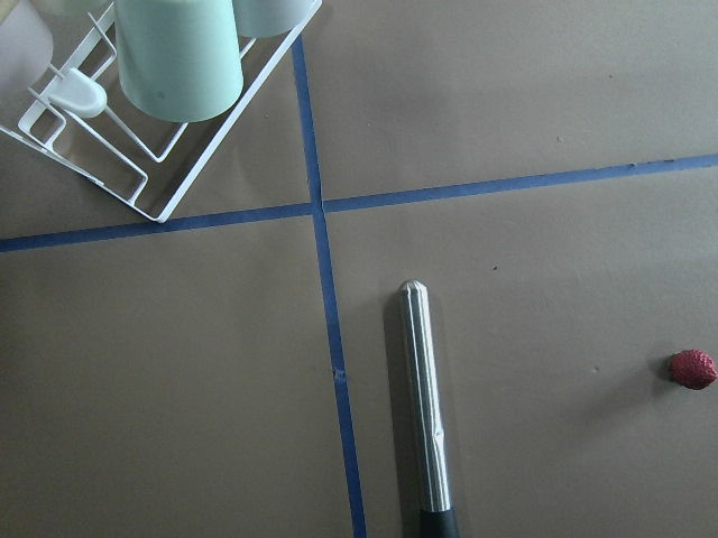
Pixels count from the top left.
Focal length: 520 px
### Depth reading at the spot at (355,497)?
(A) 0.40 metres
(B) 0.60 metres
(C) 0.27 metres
(A) 0.40 metres

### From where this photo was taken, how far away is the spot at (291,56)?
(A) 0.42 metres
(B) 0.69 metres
(A) 0.42 metres

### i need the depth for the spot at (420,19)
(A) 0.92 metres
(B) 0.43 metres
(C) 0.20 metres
(B) 0.43 metres

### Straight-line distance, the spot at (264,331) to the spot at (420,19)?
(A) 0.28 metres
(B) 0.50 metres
(A) 0.28 metres

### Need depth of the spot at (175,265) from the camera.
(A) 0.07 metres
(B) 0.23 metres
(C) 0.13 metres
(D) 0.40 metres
(D) 0.40 metres

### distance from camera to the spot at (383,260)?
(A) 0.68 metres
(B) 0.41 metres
(B) 0.41 metres

